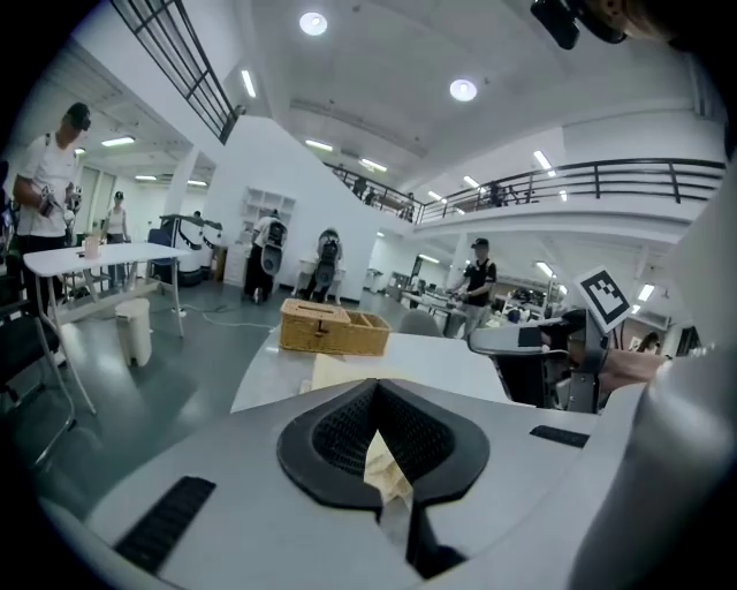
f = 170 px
- does the surface at column 299, row 179 sit closer to the lens than the surface at column 446, row 207 does
A: No B: Yes
- B
- So how far is the surface at column 234, row 156 from the surface at column 419, row 187?
A: 14.3 ft B: 22.0 ft C: 9.3 ft D: 33.7 ft
- B
- Of the surface at column 479, row 292 and the surface at column 531, row 326, which is a longer way from the camera?
A: the surface at column 479, row 292 B: the surface at column 531, row 326
- A
